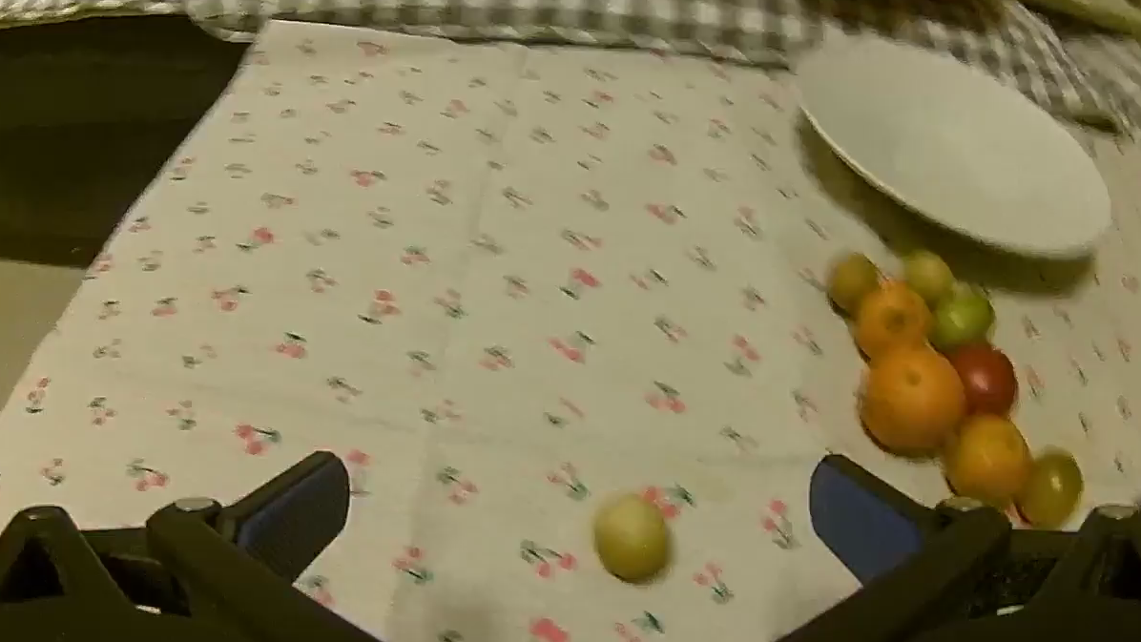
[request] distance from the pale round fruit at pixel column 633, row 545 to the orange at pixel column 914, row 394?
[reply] 4.7 inches
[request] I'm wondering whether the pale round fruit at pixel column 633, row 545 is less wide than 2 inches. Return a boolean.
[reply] true
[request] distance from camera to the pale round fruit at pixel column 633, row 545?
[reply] 8.3 inches
